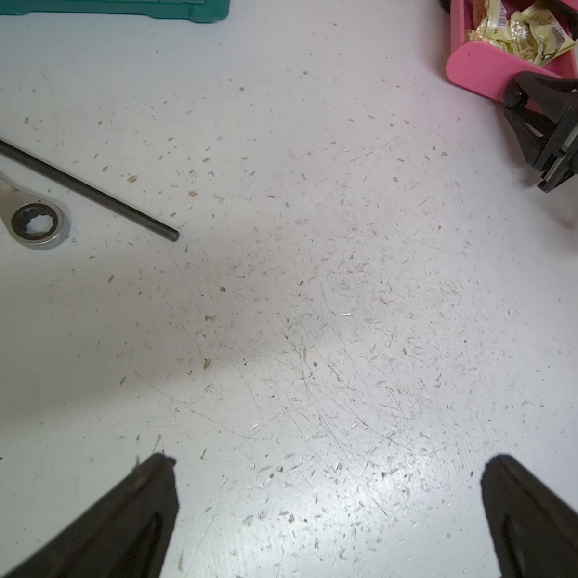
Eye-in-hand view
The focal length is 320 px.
I'm the arm. In my wrist camera, how far is the silver wrench above or below where I'm pointing (centimetres)? Leave out the unit. Count down as positive. -> -2.2
Could you work out how far sideways the hand has to go to line up with the silver wrench (centimetres)? Leave out the unit. Use signs: + is right. -> -21.1
Approach-axis distance from fingertips to the silver wrench, please. Use centimetres. Leave out the unit. -> 16.2
